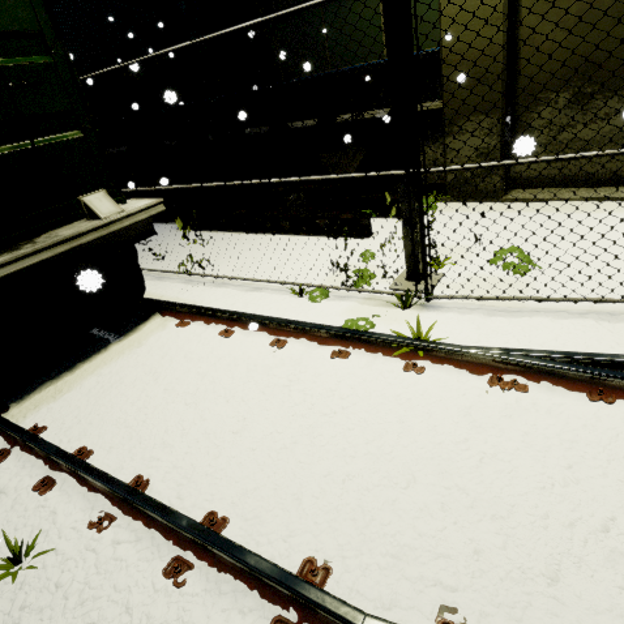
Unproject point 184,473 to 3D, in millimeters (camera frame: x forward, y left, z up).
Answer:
(3015, 908, -1138)

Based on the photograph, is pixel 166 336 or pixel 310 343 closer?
pixel 310 343

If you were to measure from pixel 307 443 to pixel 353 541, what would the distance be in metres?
0.80

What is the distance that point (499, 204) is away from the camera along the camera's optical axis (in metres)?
7.20

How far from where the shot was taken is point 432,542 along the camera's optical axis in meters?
2.31

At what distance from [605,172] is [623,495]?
20.3ft

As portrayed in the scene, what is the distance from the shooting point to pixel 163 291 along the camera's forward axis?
601cm

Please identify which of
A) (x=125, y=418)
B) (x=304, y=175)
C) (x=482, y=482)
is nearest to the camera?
(x=482, y=482)

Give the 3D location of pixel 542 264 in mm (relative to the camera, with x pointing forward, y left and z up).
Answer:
(5098, -2792, 590)

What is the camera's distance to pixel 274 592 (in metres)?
2.18

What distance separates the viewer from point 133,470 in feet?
10.3

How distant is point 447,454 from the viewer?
9.17 feet

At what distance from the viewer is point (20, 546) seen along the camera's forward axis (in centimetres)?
264

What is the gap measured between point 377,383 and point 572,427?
4.44 ft

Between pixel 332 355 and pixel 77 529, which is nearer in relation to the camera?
pixel 77 529

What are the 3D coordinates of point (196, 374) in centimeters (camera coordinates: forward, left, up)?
(408, 113, -59)

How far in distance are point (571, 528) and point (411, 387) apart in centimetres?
134

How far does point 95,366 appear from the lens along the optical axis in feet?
14.8

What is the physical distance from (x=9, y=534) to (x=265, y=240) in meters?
5.79

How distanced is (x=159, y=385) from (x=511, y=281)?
4.02 m

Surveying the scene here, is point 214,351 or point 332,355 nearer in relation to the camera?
point 332,355

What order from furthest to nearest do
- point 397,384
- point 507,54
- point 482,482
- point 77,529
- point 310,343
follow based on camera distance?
point 507,54, point 310,343, point 397,384, point 77,529, point 482,482

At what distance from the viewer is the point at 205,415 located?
352 centimetres
